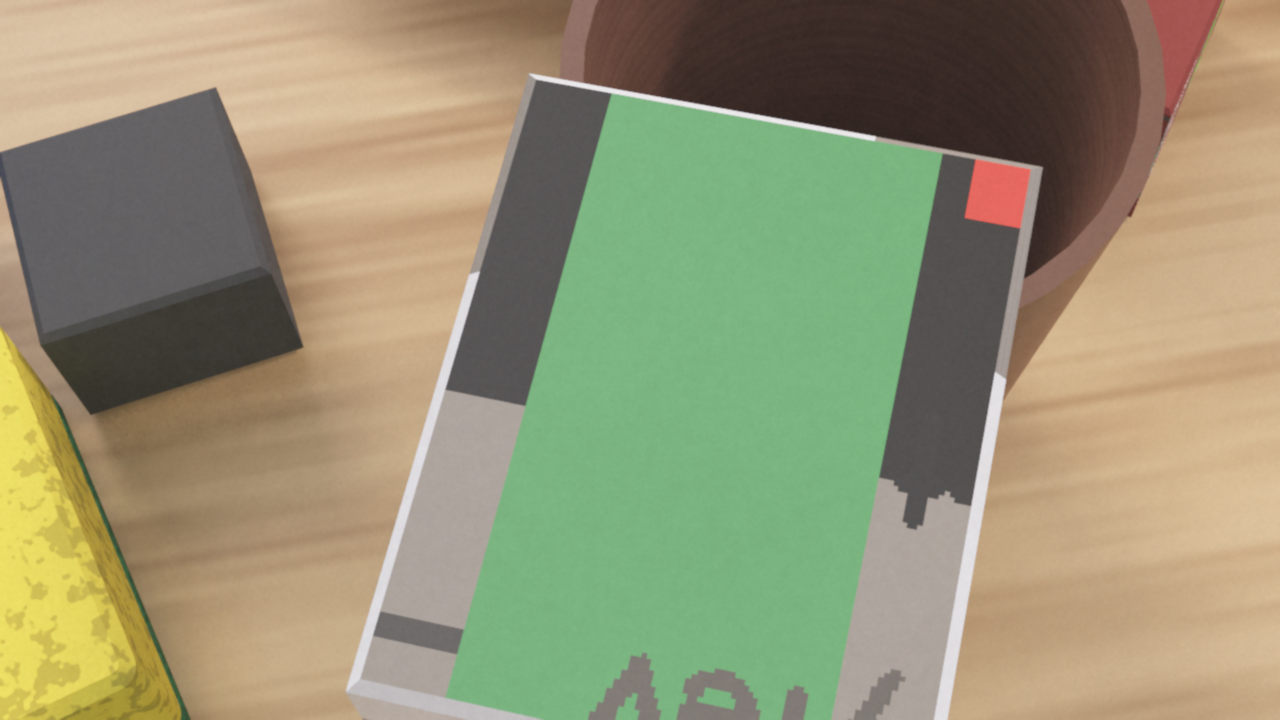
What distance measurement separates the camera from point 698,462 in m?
0.127

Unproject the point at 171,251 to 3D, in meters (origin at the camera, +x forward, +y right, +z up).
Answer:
(0.325, -0.075, 0.017)

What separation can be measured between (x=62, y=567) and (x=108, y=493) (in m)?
0.045

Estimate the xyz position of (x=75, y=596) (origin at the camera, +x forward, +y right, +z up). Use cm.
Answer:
(29.5, -8.2, -3.4)

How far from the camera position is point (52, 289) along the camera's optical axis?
32.3cm

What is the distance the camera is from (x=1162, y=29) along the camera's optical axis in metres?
0.330

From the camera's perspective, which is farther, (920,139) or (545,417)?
(920,139)

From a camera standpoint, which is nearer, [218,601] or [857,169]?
[857,169]

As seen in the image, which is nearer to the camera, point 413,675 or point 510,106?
point 413,675

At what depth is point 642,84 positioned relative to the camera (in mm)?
281

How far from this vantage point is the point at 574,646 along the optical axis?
0.402 feet

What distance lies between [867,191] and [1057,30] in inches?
5.76

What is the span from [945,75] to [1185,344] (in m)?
0.079

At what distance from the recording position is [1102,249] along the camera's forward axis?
9.57 inches

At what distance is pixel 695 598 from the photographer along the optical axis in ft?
0.405

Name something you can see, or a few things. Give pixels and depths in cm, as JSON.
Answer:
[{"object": "block", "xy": [147, 252], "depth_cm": 32.5}]

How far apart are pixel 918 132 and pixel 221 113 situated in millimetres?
115

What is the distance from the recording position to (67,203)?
1.079 ft
